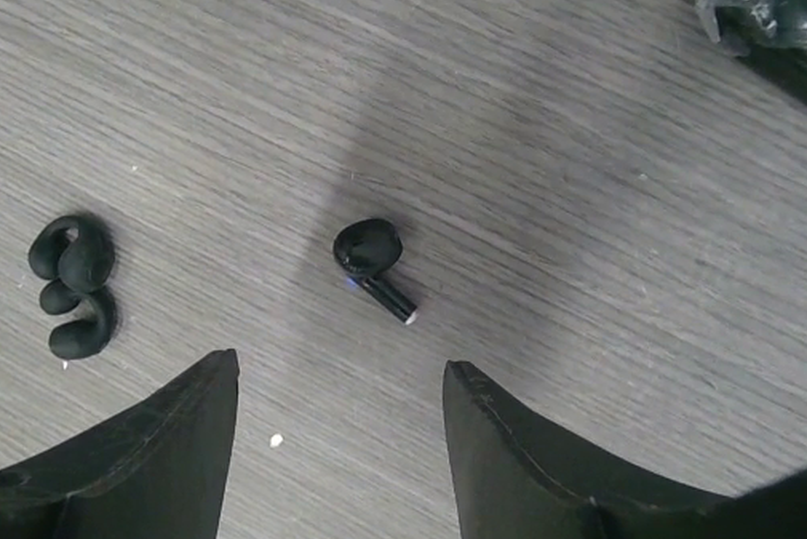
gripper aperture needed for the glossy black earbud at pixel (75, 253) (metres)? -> 0.025 metres
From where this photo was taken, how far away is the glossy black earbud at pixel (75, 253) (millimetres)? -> 186 millimetres
